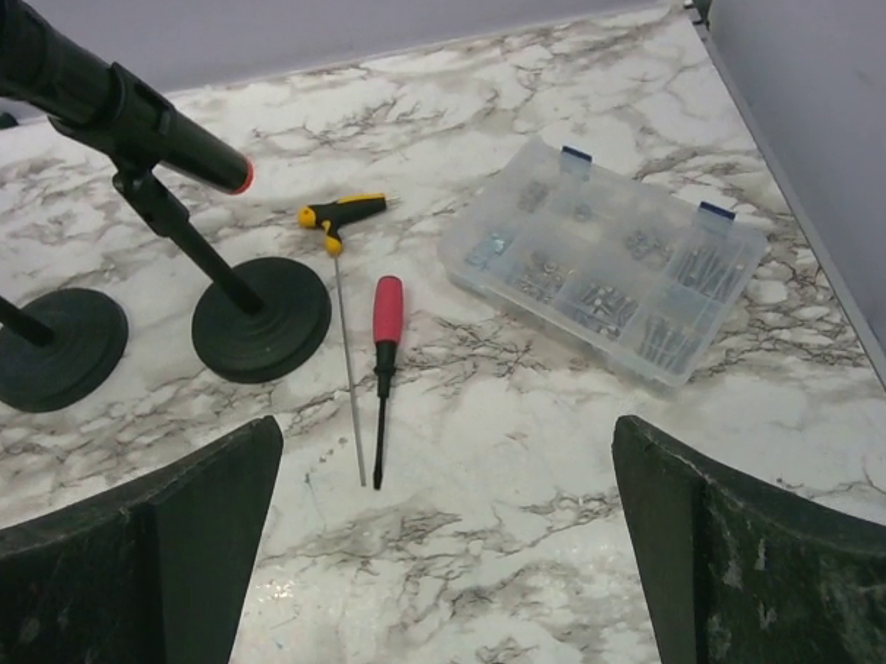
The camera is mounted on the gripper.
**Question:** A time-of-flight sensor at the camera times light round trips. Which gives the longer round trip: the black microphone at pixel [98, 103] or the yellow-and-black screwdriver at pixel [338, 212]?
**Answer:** The yellow-and-black screwdriver.

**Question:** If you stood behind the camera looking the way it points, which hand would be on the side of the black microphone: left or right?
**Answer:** Left.

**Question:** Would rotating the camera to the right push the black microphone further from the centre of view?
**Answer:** Yes.

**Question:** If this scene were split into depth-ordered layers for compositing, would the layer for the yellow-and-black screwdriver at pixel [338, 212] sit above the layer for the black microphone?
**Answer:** No.

